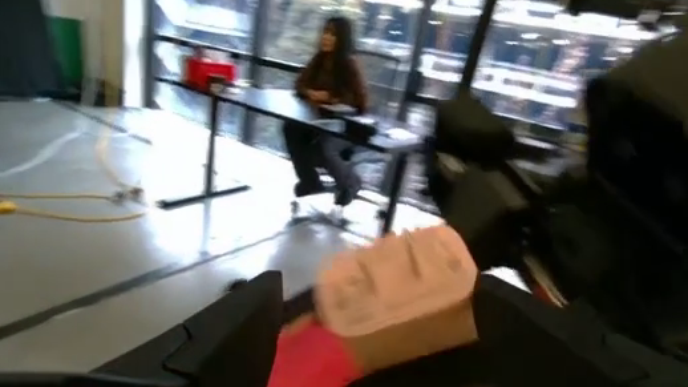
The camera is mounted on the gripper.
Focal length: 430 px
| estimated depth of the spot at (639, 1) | 95 centimetres |
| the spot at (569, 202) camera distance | 16 centimetres |
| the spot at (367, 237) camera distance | 282 centimetres |
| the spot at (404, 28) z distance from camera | 328 centimetres |
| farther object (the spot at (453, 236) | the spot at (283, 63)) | The spot at (283, 63) |
